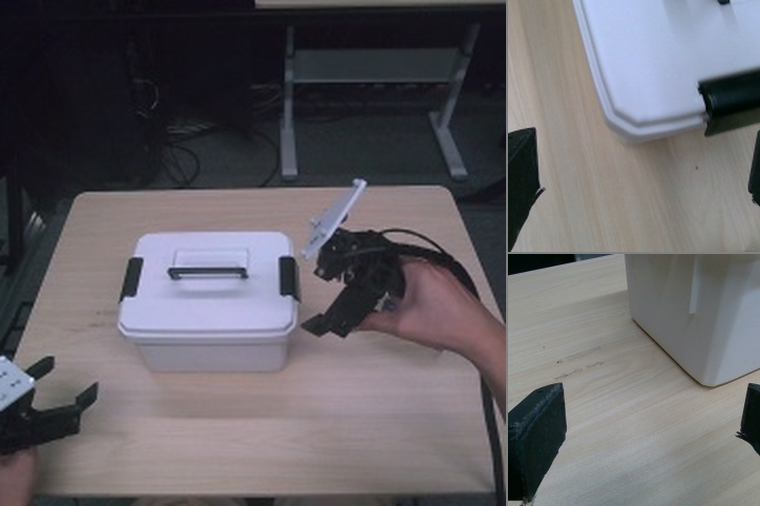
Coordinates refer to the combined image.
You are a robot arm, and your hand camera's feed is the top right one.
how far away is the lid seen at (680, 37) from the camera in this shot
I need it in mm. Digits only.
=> 167
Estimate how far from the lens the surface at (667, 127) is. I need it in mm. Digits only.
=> 164
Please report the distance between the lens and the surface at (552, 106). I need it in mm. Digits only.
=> 301
